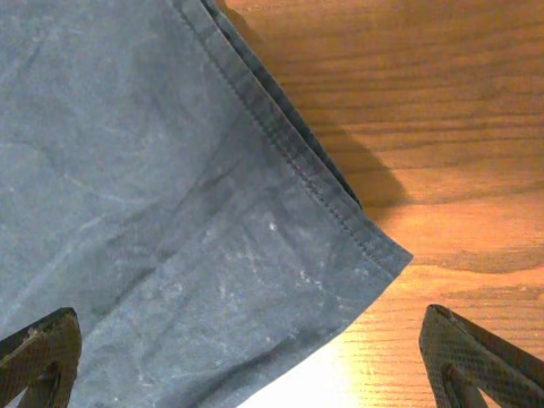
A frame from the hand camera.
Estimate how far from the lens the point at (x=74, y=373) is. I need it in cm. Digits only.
9.1
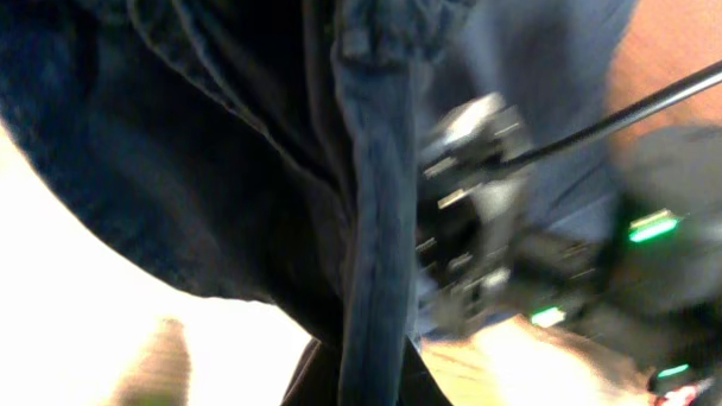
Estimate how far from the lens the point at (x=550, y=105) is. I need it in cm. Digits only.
34.8
